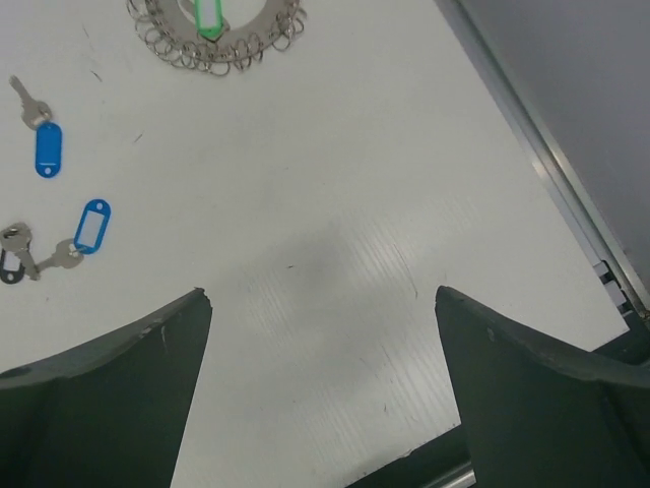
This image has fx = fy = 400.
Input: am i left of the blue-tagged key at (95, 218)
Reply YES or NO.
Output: NO.
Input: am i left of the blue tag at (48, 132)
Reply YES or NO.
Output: NO.
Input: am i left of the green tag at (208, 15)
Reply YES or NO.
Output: NO.
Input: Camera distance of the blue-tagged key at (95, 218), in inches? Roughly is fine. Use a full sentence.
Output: From where the picture was taken, the blue-tagged key at (95, 218) is about 13 inches away.
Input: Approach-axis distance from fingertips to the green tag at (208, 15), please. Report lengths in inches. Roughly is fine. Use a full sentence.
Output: The forward offset of the green tag at (208, 15) from the gripper's fingertips along the gripper's pointing direction is 11 inches.
